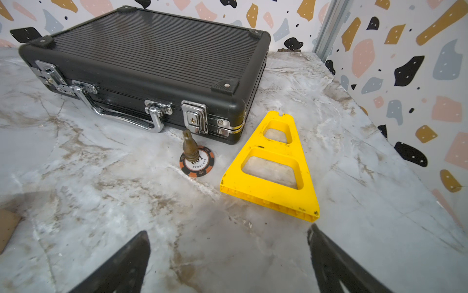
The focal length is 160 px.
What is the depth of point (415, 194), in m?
0.183
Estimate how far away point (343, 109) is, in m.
0.266
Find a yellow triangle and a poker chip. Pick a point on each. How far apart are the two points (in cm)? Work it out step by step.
Yellow triangle: at (296, 203), depth ≈ 15.4 cm
Poker chip: at (195, 169), depth ≈ 18.4 cm
Difference in the image plane ≈ 10.4 cm
Depth difference = 18.4 − 15.4 = 3.0 cm
Total distance = √(difference in the image plane² + depth difference²) = √(10.4² + 3.0²) = 10.8 cm
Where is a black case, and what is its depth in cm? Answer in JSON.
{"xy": [143, 61], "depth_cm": 20.2}
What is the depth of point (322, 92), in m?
0.292
